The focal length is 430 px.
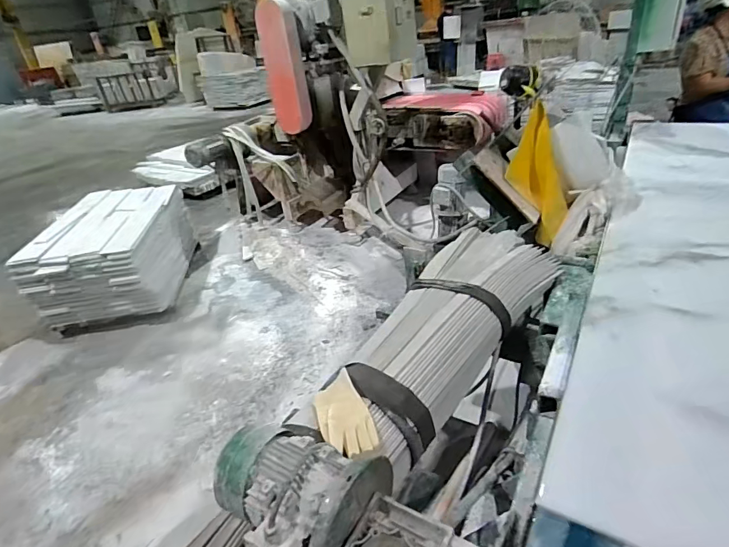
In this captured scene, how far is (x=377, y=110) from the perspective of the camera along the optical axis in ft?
8.857

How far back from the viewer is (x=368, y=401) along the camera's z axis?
92.6cm

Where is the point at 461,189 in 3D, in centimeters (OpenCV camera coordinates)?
(50.4, -43.7, 223.2)

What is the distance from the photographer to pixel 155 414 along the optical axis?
1.902m

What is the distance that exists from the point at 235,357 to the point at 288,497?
5.404ft

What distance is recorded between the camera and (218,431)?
180.1cm

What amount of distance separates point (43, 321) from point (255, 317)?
1.102m

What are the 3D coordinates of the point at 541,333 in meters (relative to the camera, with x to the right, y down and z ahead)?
(0.475, 0.160, 1.151)

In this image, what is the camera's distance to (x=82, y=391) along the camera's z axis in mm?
2093

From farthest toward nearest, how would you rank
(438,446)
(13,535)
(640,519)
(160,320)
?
(160,320)
(13,535)
(438,446)
(640,519)

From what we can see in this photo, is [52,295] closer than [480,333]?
No

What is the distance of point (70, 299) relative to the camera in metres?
2.254

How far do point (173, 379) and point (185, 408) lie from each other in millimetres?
236

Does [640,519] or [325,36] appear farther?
[325,36]

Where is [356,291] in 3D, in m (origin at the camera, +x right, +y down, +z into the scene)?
(-0.047, 0.102, 2.509)

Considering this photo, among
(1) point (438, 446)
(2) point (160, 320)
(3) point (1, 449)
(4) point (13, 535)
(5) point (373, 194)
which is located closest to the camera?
(1) point (438, 446)

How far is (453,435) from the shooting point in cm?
118.5

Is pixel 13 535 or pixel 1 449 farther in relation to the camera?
pixel 1 449

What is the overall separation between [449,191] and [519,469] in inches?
63.15

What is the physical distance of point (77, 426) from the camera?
1.885 meters

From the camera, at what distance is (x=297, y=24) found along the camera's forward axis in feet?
8.096

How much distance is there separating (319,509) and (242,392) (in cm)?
148.9

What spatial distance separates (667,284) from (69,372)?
258.0 centimetres
